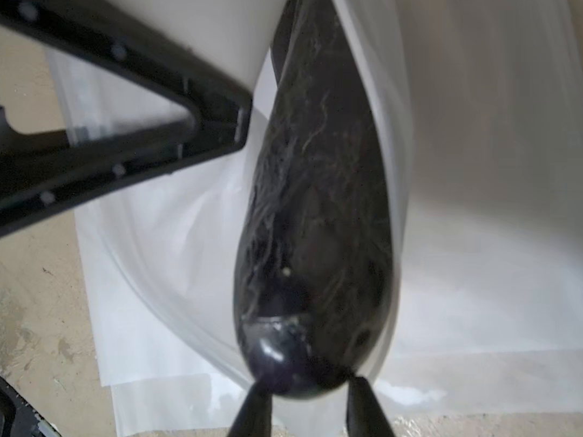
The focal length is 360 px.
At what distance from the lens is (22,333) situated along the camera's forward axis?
36.0 cm

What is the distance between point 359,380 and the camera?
0.298 ft

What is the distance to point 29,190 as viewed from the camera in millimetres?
80

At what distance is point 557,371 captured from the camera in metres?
0.171

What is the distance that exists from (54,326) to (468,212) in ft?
1.148

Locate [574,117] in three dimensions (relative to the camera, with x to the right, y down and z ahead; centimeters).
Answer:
(13.1, -4.4, 16.0)

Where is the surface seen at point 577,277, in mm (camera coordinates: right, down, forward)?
(131, 25, 163)

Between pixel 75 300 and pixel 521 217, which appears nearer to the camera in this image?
pixel 521 217

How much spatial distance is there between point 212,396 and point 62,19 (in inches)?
9.69

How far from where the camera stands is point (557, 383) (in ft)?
0.561

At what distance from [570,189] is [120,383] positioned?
32.7 cm

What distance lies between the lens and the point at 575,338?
0.166 meters

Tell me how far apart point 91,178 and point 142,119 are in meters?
0.018

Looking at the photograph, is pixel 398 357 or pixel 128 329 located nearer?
pixel 398 357

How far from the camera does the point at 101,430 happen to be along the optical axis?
0.315 metres

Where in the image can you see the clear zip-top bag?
[490, 209]

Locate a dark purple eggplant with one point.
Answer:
(317, 209)

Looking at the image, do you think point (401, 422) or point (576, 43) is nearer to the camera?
point (576, 43)

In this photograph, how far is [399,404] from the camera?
20.5 cm
